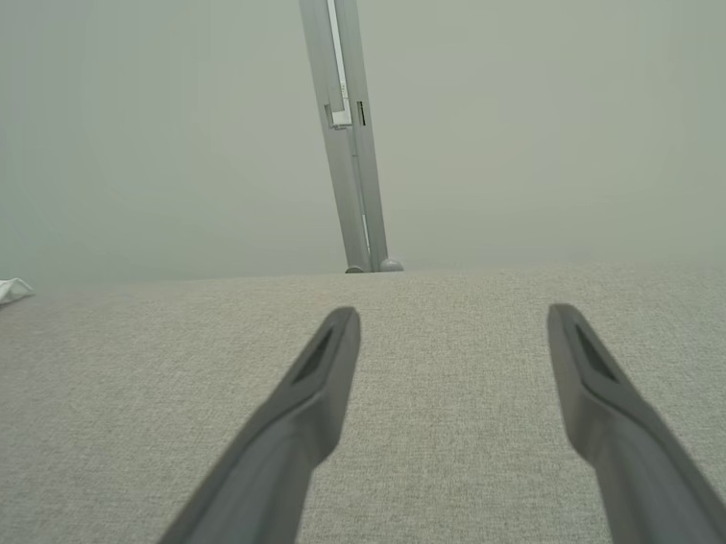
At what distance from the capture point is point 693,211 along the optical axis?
68.0cm

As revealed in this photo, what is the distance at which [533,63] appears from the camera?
646 mm

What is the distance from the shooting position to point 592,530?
20.3cm

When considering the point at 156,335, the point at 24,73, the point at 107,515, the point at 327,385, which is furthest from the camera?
the point at 24,73

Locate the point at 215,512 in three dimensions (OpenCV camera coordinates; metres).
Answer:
(-0.019, 0.031, 0.063)

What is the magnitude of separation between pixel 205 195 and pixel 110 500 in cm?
62.3

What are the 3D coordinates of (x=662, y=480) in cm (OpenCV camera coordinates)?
(4.2, 2.9, 5.9)

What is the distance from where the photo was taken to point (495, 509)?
221mm

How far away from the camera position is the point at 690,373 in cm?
28.1

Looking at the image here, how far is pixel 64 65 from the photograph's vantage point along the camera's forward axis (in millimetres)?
770

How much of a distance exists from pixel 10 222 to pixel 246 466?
1049 millimetres

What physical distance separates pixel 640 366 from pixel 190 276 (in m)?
0.785

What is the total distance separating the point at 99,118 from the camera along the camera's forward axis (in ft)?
2.623

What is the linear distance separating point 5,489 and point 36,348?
17.4 centimetres

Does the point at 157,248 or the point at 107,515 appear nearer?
the point at 107,515

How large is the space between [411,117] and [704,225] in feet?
1.643

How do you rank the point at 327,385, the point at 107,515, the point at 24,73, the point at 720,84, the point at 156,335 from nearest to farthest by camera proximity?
the point at 327,385 → the point at 107,515 → the point at 156,335 → the point at 720,84 → the point at 24,73

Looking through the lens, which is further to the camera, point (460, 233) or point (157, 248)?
point (157, 248)

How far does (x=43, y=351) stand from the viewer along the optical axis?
424 mm

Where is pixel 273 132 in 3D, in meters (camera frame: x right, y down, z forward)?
(-0.135, -0.213, 0.755)

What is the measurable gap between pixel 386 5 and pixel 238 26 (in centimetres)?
21.1

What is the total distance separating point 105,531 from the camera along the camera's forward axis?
25.0 cm
